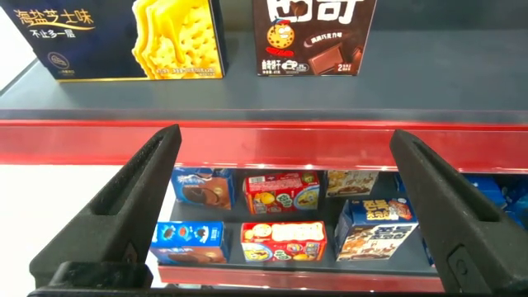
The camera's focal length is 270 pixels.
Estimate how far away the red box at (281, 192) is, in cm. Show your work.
Physical span: about 13.9 cm
Edge pixels: (245, 195), (319, 189)
Apparent span = sqrt((319 - 245)^2 + (195 - 189)^2) = 74 px
Distance = focal length * physical span / apparent span = 270 * 13.9 / 74 = 50.7 cm
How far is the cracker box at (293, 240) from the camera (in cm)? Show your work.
Physical span: about 13.8 cm
Edge pixels: (241, 242), (326, 240)
Apparent span = sqrt((326 - 241)^2 + (242 - 240)^2) = 85 px
Distance = focal length * physical span / apparent span = 270 * 13.8 / 85 = 43.8 cm
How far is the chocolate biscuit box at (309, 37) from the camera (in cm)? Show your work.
Physical span: about 8.5 cm
Edge pixels: (255, 37), (366, 37)
Apparent span = 366 - 255 = 111 px
Distance = focal length * physical span / apparent span = 270 * 8.5 / 111 = 20.7 cm
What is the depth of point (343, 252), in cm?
45.8
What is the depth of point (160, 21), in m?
0.20
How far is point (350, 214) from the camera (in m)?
0.40
